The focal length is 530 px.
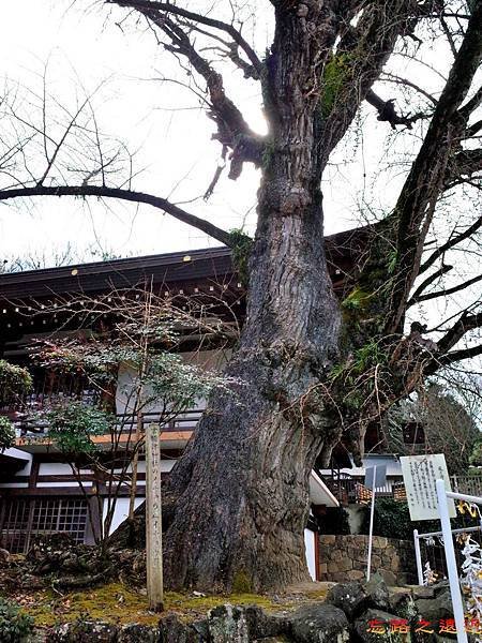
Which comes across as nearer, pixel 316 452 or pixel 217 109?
pixel 316 452

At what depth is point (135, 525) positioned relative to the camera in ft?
12.2

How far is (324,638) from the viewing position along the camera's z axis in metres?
2.47

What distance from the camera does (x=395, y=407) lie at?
457 centimetres

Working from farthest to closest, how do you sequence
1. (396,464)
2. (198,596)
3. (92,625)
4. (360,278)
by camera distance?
1. (396,464)
2. (360,278)
3. (198,596)
4. (92,625)

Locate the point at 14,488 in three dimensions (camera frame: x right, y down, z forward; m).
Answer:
(-3.48, 2.56, 8.11)

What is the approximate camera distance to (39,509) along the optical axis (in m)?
8.02

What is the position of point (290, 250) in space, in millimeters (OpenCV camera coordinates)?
(439, -627, 4645)

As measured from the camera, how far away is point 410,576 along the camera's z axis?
419 inches

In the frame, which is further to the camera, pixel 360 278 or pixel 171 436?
pixel 171 436

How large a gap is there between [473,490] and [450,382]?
11.6 meters

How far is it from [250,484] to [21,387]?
11.4 feet

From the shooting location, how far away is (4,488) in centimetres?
816

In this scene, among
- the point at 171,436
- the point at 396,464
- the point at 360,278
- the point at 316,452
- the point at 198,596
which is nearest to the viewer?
the point at 198,596

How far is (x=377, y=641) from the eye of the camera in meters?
2.49

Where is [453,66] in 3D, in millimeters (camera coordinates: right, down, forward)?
(1367, -1636, 3391)

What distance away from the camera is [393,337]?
4109 millimetres

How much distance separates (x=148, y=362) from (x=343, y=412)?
4.90 ft

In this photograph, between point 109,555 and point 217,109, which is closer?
point 109,555

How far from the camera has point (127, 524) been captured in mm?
3758

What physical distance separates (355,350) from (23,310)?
561 cm

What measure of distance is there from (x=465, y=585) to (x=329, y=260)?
4.13 metres

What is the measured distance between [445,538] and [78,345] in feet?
9.93
